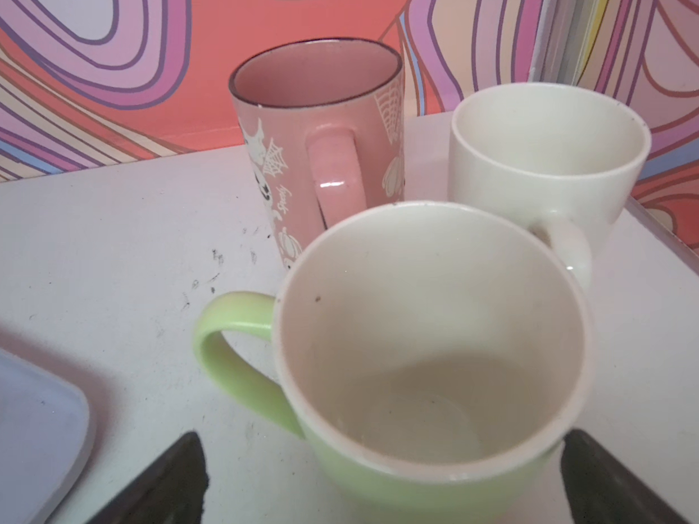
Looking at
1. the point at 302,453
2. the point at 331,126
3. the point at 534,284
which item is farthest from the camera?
the point at 302,453

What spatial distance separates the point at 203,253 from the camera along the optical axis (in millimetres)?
282

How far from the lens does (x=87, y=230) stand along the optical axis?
0.317 meters

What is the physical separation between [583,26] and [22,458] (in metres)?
0.527

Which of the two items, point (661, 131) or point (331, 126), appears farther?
point (661, 131)

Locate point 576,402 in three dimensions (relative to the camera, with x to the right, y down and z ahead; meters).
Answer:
(0.049, 0.028, 0.079)

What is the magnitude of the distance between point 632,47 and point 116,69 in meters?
0.479

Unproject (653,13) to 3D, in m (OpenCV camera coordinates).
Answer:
(0.250, -0.191, 0.279)

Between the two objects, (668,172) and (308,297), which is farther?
(668,172)

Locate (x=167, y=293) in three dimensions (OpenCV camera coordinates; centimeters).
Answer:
(-11.8, 1.8, 25.9)

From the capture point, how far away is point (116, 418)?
0.205 meters

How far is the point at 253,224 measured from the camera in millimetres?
298

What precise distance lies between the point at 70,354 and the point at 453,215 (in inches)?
9.18

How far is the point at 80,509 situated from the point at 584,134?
11.10 inches

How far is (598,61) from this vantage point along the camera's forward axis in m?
0.351

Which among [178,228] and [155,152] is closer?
[178,228]

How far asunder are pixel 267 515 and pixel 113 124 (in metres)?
0.390

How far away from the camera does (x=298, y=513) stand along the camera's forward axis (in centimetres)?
16.6

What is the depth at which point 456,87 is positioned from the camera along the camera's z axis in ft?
1.357

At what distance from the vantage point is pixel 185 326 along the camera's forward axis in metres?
0.239

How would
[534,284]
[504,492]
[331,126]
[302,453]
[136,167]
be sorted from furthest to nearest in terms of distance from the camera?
[136,167] → [302,453] → [331,126] → [534,284] → [504,492]

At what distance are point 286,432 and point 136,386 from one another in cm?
8.9

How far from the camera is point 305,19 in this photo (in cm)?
35.6
